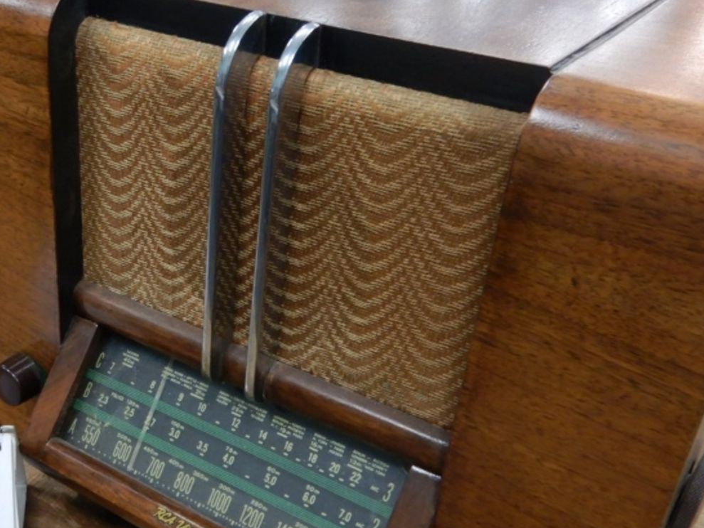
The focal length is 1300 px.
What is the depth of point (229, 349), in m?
0.650
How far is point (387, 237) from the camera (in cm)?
57.4
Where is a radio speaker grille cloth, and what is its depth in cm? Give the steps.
Position in the image: (330, 227)
Edges: (80, 117), (478, 289)
Size in pixels = √((478 − 80)² + (289 − 117)²) = 434 px
Physical size ≈ 20.0 cm
Depth = focal length × physical size ÷ size in pixels = 1300 × 20.0 ÷ 434 = 59.9 cm
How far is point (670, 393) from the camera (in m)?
0.501
